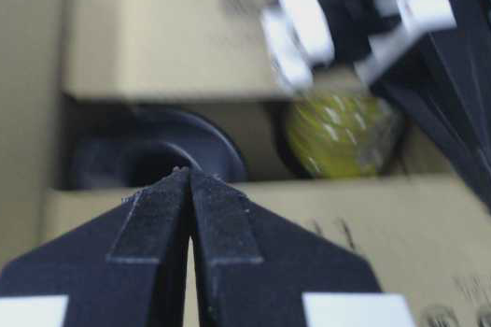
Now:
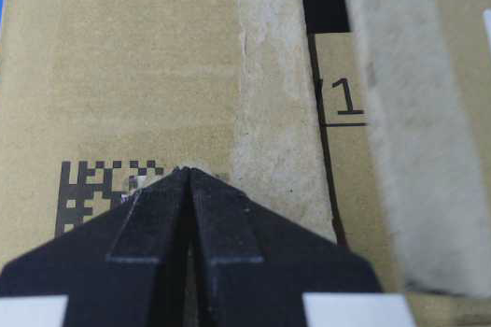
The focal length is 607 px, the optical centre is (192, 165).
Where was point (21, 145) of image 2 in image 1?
hidden
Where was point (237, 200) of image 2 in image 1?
on the gripper
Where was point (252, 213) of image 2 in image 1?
on the gripper
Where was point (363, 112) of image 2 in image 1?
hidden
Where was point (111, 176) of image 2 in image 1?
hidden
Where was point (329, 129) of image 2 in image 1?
hidden
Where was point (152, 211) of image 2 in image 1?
on the gripper
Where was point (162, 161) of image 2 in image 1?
hidden
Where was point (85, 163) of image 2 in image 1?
hidden
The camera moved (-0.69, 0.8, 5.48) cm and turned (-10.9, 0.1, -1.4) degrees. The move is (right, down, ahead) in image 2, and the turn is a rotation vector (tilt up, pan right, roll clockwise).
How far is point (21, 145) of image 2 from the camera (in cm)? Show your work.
Match in image 1: hidden, so can't triangulate
Depth by eye ≈ 17.2 cm
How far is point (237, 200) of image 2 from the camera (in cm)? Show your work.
Match in image 1: it moves with the camera, so can't triangulate
Depth by eye ≈ 13.2 cm
